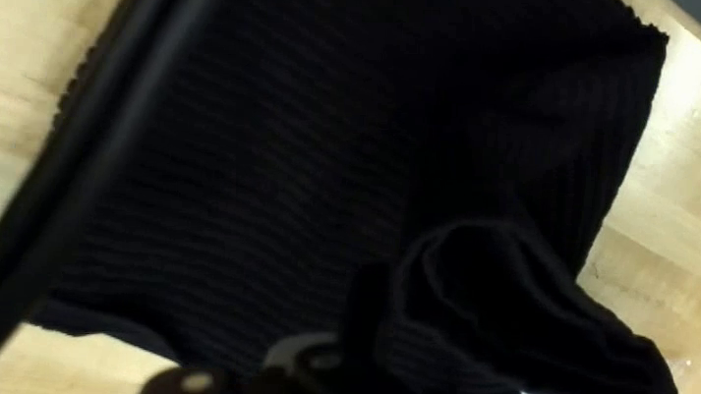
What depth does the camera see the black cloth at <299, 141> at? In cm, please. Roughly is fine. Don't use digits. twenty-eight centimetres
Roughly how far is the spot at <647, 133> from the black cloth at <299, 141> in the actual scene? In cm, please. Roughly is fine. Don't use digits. seventeen centimetres
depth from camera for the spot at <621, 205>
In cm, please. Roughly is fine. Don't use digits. thirty-four centimetres
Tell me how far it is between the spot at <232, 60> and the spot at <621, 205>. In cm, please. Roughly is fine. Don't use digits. twenty centimetres
